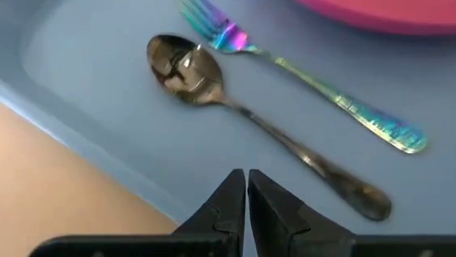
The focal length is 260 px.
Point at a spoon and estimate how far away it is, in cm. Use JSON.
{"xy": [185, 66], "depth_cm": 19.4}
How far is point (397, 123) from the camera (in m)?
0.182
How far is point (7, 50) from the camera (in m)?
0.215
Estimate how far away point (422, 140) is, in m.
0.180
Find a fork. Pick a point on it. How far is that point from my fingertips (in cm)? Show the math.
Where the fingertips would meet: pixel (247, 180), depth ≈ 11.0 cm
Fork: pixel (226, 37), depth ≈ 20.7 cm
Forward = object depth - fingertip depth = 20.7 - 11.0 = 9.7 cm
Right of the fingertips ≈ -0.7 cm
Down from the fingertips ≈ -9.6 cm
Straight-line distance = √(forward² + right² + down²) = √(9.7² + (-0.7)² + (-9.6)²) = 13.7 cm
